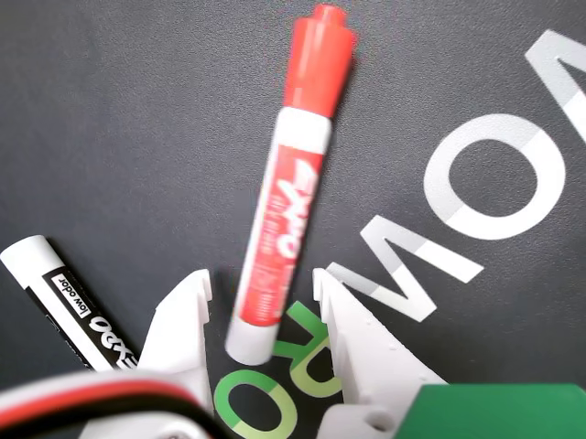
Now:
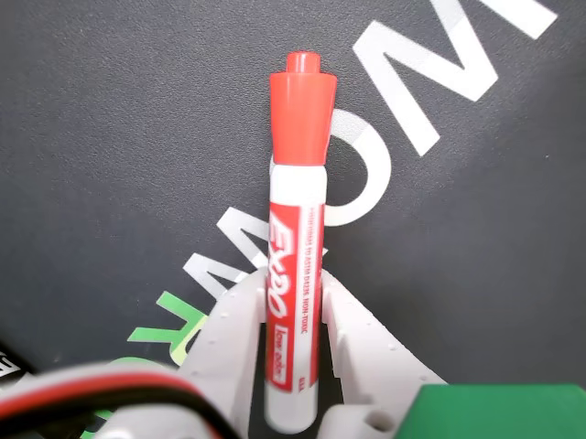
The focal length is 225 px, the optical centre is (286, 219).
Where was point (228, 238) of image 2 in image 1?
[362, 246]
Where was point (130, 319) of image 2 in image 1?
hidden
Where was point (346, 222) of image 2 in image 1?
[507, 237]
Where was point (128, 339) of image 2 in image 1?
hidden
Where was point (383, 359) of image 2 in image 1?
on the gripper
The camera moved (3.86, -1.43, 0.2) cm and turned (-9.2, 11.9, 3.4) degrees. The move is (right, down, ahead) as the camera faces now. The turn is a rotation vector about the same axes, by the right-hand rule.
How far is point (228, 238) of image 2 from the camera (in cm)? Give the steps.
In image 1: (362, 246)
Lens distortion: small
Without the rotation = (362, 246) rotated by (9.2, -11.9, -3.4) degrees = (313, 206)
Parallax in x = 313 - 228 = 85 px
Pixels from centre = 313 - 286 = 27 px
Depth = (focal length * move right - pixels from centre * move ahead) / parallax = (225 * 3.86 - 27 * 0.2) / 85 = (868.5 - 5.4) / 85 = 863.1 / 85 = 10.2 cm
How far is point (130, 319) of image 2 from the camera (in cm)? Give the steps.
In image 1: hidden, so can't triangulate
Depth ≈ 12.2 cm
